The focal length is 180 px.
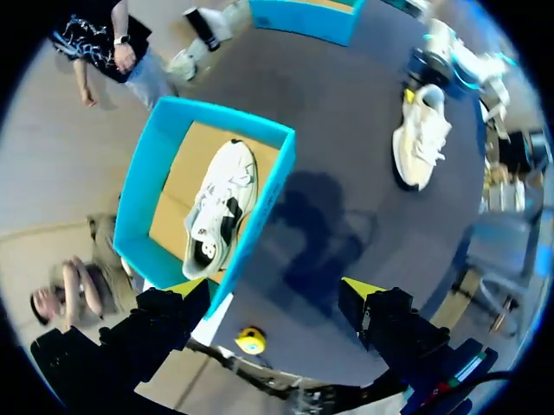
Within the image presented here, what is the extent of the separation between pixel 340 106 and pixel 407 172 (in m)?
0.218

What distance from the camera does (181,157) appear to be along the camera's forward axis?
41.2 cm

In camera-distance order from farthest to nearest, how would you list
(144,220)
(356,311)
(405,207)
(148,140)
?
(144,220)
(405,207)
(148,140)
(356,311)

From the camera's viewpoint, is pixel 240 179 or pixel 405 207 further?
pixel 405 207

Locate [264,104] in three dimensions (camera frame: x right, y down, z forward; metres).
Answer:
(-0.026, -0.260, 0.388)

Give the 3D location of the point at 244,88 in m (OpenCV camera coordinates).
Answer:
(-0.080, -0.319, 0.391)

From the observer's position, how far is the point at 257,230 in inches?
13.44

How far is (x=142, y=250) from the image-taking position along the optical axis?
0.369m

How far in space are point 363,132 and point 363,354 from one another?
2.119ft

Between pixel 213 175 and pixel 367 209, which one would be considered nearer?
pixel 213 175

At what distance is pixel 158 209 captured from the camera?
42.9cm

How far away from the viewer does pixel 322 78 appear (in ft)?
1.203

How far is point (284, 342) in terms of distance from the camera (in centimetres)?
41.9

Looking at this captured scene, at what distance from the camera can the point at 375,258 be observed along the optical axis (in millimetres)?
380

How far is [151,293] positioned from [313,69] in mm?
537

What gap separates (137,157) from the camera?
295 mm

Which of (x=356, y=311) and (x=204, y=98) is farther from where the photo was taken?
(x=204, y=98)

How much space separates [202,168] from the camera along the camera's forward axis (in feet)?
1.337

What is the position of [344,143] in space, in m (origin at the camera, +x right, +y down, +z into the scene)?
(0.158, -0.156, 0.373)

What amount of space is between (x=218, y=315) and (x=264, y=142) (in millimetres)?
460

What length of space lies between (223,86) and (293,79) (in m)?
0.186

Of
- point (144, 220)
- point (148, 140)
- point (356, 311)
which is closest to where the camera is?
point (356, 311)

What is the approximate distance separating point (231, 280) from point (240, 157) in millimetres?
232
